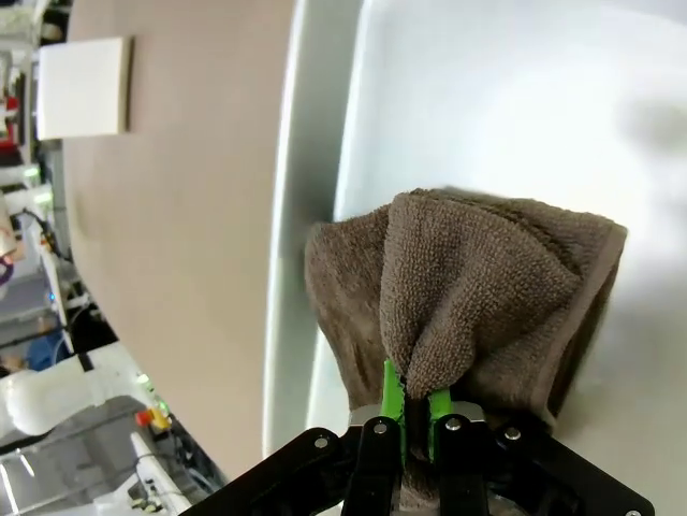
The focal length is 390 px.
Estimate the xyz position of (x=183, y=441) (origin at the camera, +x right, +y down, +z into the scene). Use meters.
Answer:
(-0.386, 0.427, 0.862)

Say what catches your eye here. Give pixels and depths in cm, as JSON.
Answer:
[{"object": "cloth", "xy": [483, 280], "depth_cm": 11.3}]

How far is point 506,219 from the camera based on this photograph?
11.5 centimetres

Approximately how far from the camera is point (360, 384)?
0.517 ft

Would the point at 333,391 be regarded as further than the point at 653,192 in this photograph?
Yes

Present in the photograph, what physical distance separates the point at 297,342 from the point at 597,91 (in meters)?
0.183

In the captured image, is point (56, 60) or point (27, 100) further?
point (27, 100)

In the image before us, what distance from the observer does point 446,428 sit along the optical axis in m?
0.096

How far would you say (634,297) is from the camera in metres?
0.104

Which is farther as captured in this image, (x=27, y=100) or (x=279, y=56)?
(x=27, y=100)

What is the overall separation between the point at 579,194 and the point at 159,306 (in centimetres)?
38.4

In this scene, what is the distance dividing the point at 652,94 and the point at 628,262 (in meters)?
0.056

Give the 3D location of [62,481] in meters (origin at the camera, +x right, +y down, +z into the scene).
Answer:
(-2.737, 2.099, 2.790)

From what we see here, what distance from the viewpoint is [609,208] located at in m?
0.105

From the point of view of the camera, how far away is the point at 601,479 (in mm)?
66

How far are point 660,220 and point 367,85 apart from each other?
12.6 centimetres

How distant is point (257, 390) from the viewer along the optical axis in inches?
10.90

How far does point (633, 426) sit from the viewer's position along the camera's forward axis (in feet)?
0.357
